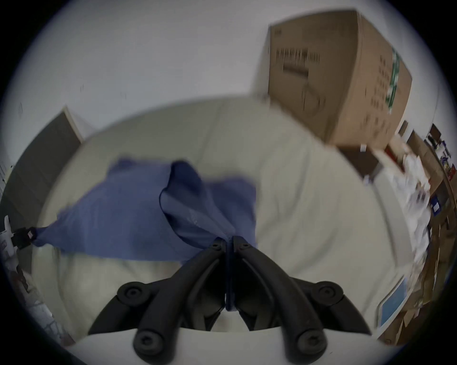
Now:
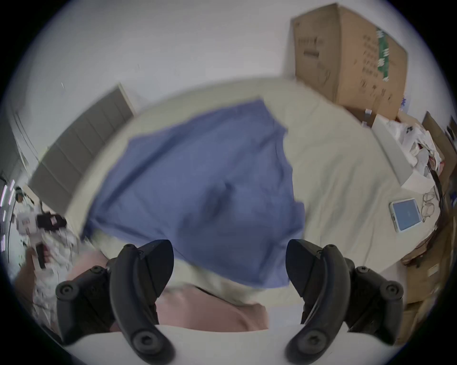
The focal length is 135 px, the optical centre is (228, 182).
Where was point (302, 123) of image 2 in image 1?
[289, 218]
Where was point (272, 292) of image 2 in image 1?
out of view
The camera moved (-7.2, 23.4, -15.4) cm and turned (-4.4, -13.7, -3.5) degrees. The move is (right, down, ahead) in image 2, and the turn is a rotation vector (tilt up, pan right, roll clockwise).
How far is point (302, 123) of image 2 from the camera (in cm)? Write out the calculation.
Match in image 1: (289, 218)
Lens distortion: too large to triangulate
Depth ≈ 34.4 cm
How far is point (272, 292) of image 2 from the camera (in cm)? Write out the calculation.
Match in image 1: out of view, so can't triangulate
Depth ≈ 14.6 cm
